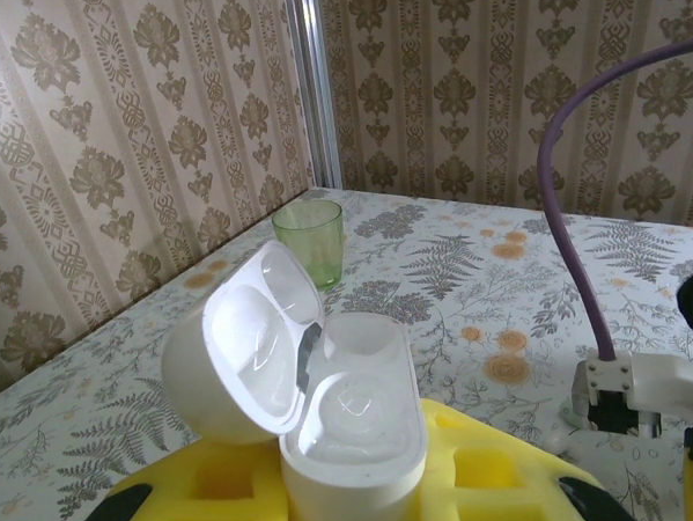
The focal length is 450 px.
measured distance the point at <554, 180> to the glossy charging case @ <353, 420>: 28 in
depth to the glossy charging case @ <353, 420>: 3 in
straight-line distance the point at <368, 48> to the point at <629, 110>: 16 in
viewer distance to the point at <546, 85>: 25 in
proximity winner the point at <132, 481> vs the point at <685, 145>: The point at <132, 481>
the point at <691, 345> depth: 16 in
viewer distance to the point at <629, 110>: 24 in
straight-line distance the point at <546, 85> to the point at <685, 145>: 8 in
